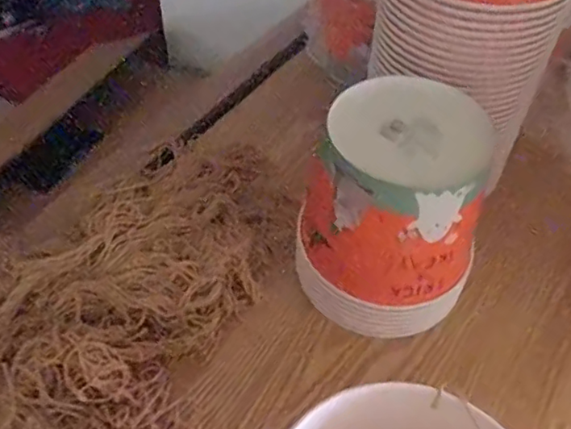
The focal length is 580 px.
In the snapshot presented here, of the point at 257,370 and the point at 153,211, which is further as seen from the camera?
the point at 153,211

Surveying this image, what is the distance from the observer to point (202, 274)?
1.662 ft

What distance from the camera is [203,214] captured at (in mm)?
565

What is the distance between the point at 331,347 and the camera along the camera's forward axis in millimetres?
517

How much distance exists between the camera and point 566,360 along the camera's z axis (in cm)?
50.5

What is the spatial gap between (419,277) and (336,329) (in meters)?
0.101

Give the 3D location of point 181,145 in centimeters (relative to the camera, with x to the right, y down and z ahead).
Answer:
(-12.1, -8.0, 67.0)

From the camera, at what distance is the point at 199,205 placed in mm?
572

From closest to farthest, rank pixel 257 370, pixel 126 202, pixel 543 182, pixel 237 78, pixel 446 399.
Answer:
pixel 446 399
pixel 257 370
pixel 126 202
pixel 543 182
pixel 237 78

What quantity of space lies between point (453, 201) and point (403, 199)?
0.121ft

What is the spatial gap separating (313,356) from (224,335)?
8.1 centimetres

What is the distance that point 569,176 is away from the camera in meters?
0.606

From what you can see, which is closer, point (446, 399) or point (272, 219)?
point (446, 399)

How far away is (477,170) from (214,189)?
0.279m

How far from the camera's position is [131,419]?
0.451m

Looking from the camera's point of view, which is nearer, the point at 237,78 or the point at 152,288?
the point at 152,288

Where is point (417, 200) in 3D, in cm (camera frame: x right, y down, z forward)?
(9.4, -1.0, 41.2)

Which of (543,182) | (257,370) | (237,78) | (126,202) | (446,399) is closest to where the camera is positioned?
(446,399)

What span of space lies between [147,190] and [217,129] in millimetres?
145

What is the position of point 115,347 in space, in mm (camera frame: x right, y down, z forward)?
(-136, 107, 464)

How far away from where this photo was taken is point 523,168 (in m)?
0.612

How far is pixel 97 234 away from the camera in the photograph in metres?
0.519

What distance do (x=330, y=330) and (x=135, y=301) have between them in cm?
17.5
